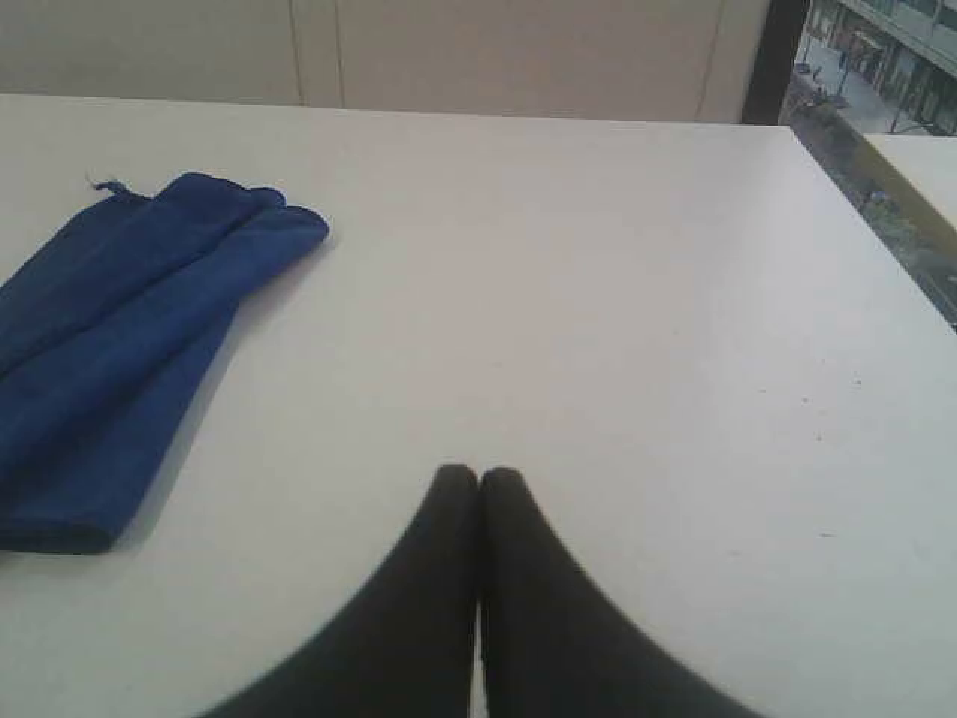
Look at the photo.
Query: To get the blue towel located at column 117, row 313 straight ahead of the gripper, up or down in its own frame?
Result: down
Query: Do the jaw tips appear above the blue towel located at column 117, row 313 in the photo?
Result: no
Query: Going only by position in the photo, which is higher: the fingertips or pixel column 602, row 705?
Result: the fingertips
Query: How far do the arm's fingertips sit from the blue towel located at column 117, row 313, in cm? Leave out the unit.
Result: 33.3
